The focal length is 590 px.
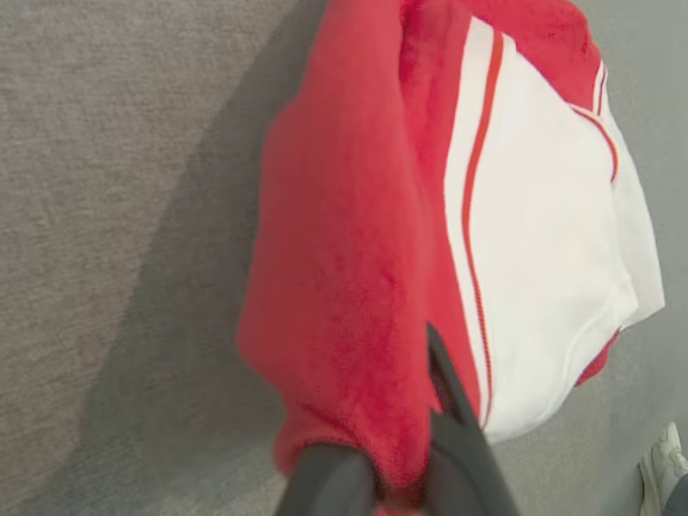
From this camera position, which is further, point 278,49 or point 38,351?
point 278,49

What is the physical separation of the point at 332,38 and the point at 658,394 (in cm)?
35.2

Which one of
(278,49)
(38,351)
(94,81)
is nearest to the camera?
(38,351)

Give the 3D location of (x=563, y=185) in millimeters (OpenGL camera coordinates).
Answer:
(70, 23, -184)

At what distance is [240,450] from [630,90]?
1.293ft

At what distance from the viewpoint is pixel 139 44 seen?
160 millimetres

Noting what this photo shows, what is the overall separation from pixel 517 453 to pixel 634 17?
37.2cm

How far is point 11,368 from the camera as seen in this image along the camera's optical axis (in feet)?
0.41

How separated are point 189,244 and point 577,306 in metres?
0.12

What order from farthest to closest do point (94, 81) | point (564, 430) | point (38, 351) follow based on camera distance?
point (564, 430) > point (94, 81) > point (38, 351)

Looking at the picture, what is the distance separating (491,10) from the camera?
213mm

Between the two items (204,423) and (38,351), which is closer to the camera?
(38,351)

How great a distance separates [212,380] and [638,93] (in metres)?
0.41

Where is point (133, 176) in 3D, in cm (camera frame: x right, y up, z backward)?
(-5.3, 2.0, -15.0)

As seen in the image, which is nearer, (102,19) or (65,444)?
(65,444)

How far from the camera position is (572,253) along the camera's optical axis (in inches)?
7.11

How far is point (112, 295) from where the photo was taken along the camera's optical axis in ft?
0.46

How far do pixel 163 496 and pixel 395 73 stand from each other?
0.392ft

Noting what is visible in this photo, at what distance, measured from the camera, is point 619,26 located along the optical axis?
0.43 metres

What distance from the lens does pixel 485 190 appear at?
0.522ft

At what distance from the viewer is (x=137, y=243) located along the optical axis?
5.80 inches

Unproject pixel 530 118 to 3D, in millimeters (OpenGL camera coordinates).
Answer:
(58, 43, -181)

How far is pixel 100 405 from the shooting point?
0.441 feet
